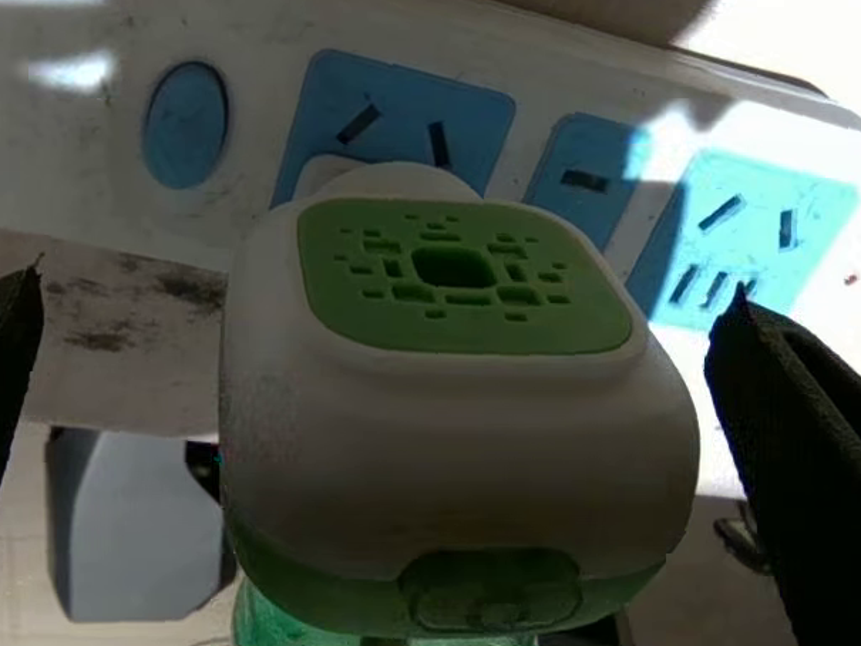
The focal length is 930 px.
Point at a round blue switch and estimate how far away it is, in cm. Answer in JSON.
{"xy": [184, 121], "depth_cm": 14.7}
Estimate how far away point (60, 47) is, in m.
0.141
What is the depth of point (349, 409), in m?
0.089
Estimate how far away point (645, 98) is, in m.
0.152
